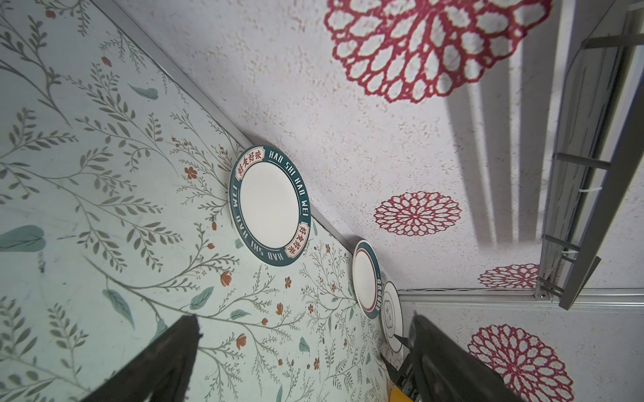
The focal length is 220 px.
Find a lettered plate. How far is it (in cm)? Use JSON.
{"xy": [267, 191], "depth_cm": 37.0}
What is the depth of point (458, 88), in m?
0.274
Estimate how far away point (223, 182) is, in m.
0.305
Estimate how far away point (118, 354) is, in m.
0.186
